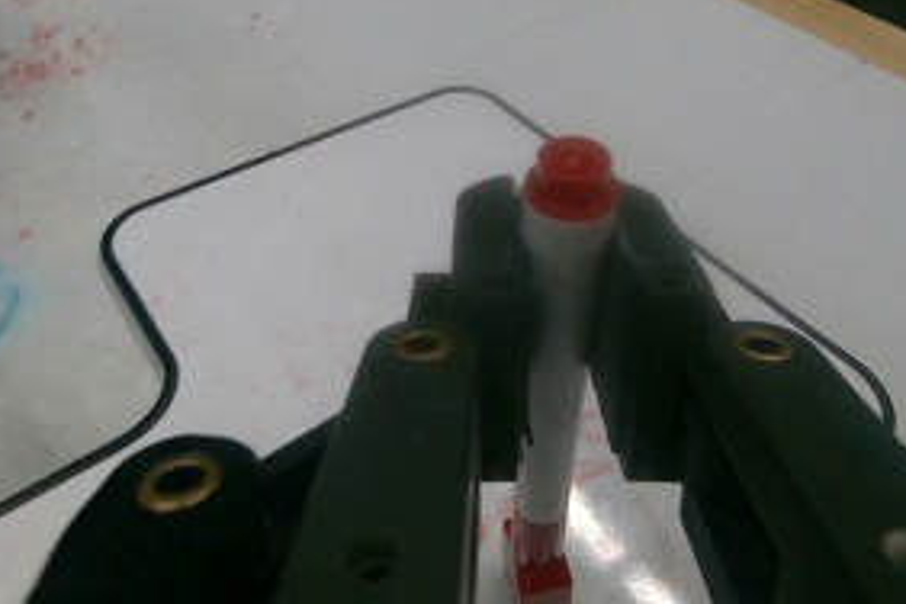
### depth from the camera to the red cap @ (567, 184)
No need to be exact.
8 cm

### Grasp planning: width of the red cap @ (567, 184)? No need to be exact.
1 cm

